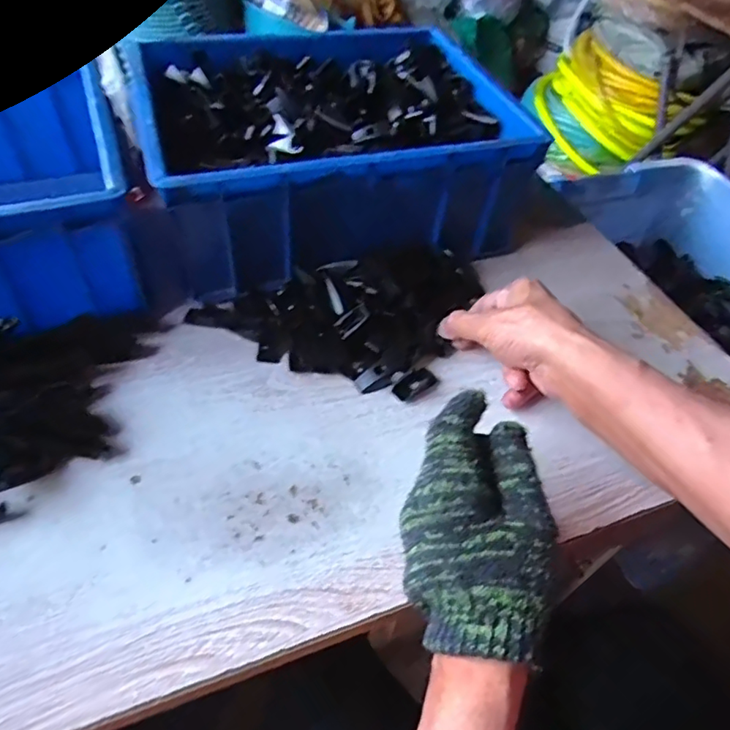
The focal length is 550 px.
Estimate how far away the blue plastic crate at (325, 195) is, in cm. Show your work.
Edges: (153, 187), (539, 126)
Physical size ≈ 38.6 cm
Size in the image = √((539 − 153)² + (187 − 126)²) = 391 px
Distance from the camera = focal length × physical size ÷ size in the image = 550 × 38.6 ÷ 391 = 54.3 cm
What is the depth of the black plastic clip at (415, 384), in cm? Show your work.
Edges: (395, 396), (432, 372)
Physical size ≈ 3.5 cm
Size in the image = √((432 − 395)² + (396 − 372)²) = 44 px
Distance from the camera = focal length × physical size ÷ size in the image = 550 × 3.5 ÷ 44 = 43.8 cm
